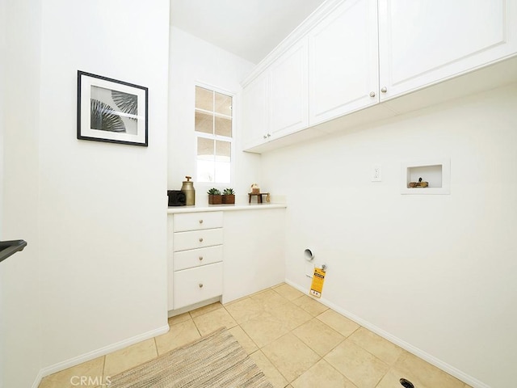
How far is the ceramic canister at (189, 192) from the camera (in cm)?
192.9
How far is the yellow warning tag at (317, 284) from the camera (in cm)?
183.1
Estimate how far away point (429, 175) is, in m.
1.23
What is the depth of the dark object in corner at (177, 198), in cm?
183.2
